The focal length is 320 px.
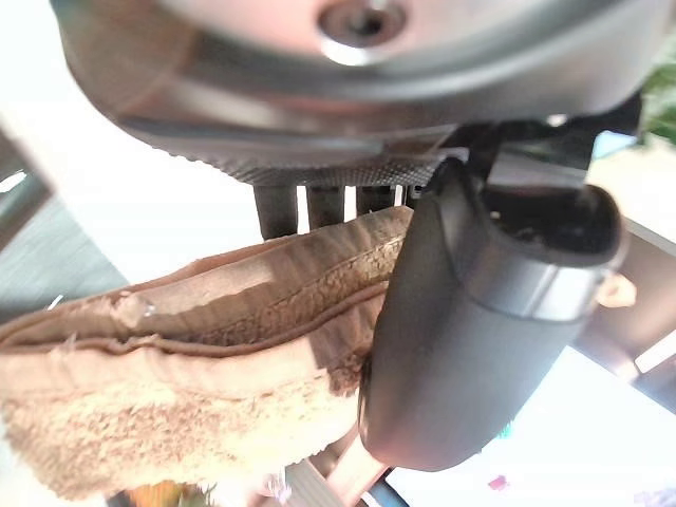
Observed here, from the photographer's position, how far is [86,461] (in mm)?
101

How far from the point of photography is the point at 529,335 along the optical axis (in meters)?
0.059

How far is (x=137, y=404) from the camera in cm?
9.8

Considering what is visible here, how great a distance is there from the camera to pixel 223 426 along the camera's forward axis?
97mm

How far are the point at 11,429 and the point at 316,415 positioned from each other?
92mm

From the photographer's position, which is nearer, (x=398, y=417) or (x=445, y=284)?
(x=445, y=284)

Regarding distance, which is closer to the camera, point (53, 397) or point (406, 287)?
point (406, 287)

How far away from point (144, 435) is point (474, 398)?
100mm

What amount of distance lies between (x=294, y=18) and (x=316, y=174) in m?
0.044

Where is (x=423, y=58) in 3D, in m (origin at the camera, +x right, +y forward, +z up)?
(0.010, 0.044, 0.029)

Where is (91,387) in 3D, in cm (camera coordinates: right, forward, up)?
(-8.1, 9.9, -3.7)

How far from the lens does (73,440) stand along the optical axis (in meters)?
0.099

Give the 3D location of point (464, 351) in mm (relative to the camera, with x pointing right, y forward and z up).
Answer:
(23, 65, -17)

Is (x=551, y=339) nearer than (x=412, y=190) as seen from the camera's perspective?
Yes

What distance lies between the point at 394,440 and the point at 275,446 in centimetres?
3.9

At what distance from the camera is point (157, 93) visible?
51mm

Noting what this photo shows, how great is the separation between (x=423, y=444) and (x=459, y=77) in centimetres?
8.6

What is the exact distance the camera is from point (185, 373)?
0.093m

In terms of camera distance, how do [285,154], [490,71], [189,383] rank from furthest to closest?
1. [189,383]
2. [285,154]
3. [490,71]

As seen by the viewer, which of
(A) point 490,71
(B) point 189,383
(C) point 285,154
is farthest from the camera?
(B) point 189,383

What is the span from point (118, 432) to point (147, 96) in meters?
0.102

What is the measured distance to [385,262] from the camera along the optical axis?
10.0 centimetres

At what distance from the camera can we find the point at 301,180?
89mm
